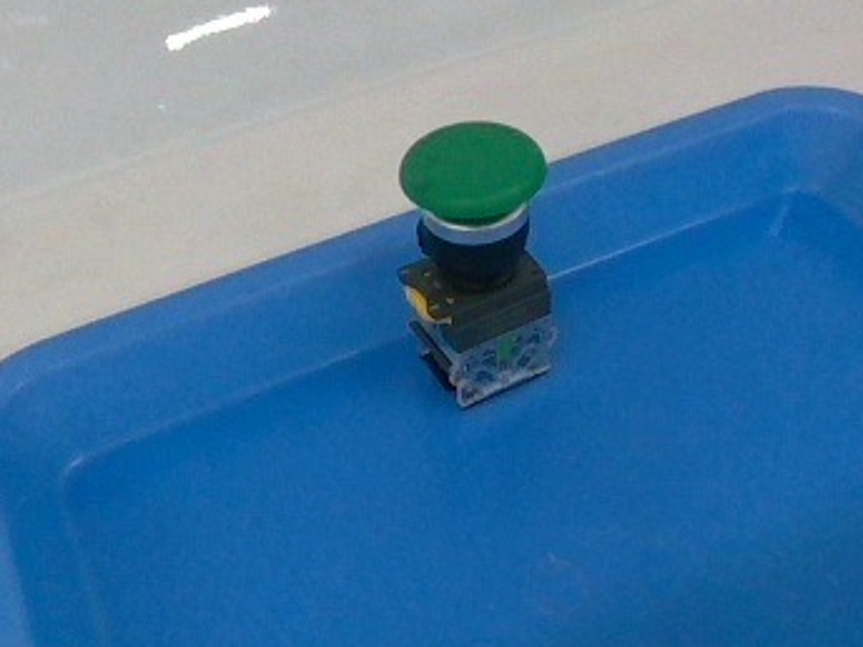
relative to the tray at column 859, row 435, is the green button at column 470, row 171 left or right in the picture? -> left
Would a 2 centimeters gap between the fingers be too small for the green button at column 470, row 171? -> Yes
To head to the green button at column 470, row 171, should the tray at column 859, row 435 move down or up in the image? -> up
